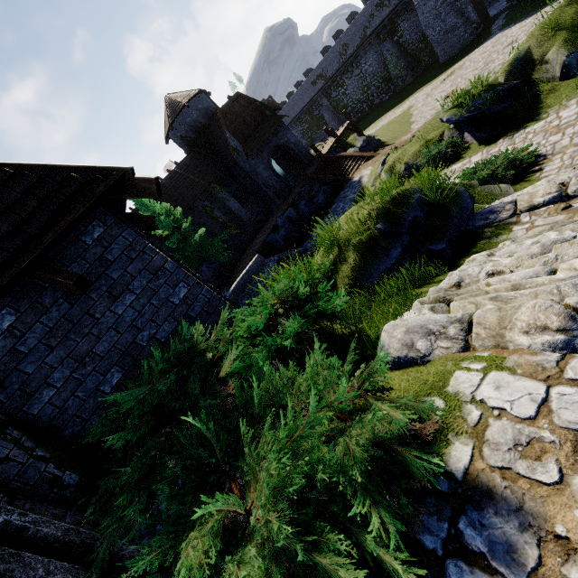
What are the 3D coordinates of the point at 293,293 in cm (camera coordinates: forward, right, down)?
(384, 7, 7)

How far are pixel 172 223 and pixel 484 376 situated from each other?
22320mm

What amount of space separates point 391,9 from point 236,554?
49.0 meters

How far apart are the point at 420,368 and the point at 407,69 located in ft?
158

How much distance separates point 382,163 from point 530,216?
602 inches

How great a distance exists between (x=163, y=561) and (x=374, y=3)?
49733mm

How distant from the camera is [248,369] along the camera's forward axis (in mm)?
3461

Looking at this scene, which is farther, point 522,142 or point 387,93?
point 387,93

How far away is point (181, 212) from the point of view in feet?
70.8

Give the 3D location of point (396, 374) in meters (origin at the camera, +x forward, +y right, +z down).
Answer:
(2.74, 1.01, 0.81)

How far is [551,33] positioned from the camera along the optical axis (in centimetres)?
1052

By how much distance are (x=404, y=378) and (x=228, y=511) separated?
1.67m

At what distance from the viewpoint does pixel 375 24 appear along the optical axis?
119ft

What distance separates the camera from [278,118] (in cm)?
2678

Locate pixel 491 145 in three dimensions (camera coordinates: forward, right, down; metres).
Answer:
(11.07, 7.77, -5.48)

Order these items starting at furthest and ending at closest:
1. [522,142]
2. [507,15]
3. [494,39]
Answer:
1. [507,15]
2. [494,39]
3. [522,142]

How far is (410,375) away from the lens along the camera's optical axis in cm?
254

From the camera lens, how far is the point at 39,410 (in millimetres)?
3811

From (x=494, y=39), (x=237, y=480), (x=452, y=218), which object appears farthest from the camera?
(x=494, y=39)

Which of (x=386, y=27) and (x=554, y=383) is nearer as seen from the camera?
(x=554, y=383)

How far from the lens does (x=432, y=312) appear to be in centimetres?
308

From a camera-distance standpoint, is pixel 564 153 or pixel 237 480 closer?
pixel 237 480

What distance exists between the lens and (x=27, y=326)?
12.5ft
